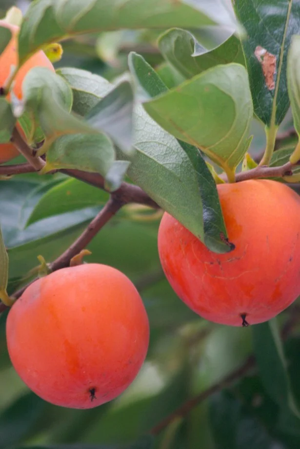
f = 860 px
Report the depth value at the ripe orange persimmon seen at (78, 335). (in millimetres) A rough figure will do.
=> ~406 millimeters
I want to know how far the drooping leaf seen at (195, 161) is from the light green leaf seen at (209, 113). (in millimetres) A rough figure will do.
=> ~35 millimeters
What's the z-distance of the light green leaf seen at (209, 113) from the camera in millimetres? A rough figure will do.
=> ~367 millimeters
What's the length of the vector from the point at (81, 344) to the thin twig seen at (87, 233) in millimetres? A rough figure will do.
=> ~84 millimeters
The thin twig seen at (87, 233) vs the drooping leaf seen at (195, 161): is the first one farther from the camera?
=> Yep
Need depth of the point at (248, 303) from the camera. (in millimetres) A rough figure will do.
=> ~399 millimeters
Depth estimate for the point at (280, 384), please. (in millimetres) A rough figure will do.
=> ~582 millimeters
